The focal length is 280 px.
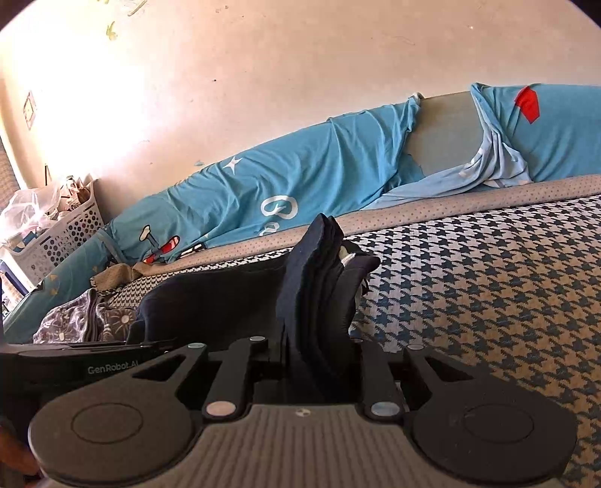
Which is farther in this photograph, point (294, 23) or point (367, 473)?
point (294, 23)

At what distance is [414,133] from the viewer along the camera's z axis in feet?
1.216

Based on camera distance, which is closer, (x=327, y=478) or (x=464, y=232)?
(x=327, y=478)

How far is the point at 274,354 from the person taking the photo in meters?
0.093

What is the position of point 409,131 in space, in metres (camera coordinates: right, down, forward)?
(0.160, -0.193, 0.364)

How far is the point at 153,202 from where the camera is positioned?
620 mm

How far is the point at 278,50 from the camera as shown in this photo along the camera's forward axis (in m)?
0.422

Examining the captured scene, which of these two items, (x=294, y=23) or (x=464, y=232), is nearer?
(x=464, y=232)

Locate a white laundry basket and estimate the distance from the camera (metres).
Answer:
[64,232], 0.638 metres

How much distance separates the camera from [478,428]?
1.72 inches

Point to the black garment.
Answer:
(311, 281)

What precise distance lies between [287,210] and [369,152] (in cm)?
17.6

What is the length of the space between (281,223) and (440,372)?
0.447 metres

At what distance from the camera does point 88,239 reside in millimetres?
671

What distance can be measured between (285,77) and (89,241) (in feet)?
2.288

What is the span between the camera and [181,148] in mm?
602

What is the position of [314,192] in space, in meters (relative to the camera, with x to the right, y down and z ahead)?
(0.022, -0.117, 0.463)

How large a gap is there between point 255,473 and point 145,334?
188mm

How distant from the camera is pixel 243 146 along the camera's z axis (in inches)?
21.94
